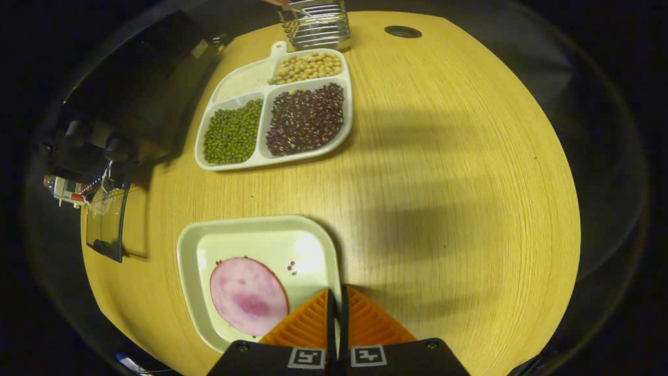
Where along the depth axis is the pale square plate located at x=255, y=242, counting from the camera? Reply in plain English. I'd estimate 146 mm.
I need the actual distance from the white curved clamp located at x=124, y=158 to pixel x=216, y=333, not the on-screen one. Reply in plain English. I don't see any white curved clamp in this image.
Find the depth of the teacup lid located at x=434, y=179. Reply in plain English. I don't see any teacup lid in this image.
